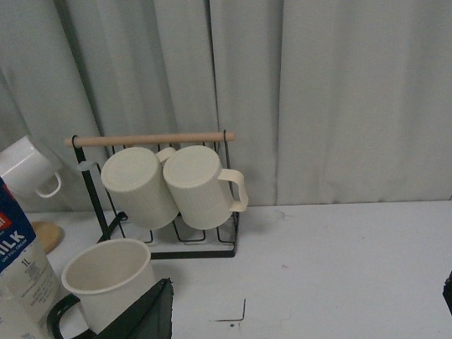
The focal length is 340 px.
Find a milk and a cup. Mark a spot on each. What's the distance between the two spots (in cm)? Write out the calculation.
Milk: at (28, 280), depth ≈ 36.2 cm
Cup: at (196, 178), depth ≈ 42.2 cm
Offset across the image ≈ 20.7 cm
Depth offset = 42.2 - 36.2 = 6.0 cm
Distance = sqrt(offset across the image^2 + depth offset^2) = sqrt(20.7^2 + 6.0^2) = 21.6 cm
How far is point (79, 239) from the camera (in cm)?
57.3
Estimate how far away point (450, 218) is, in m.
0.60
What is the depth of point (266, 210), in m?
0.64
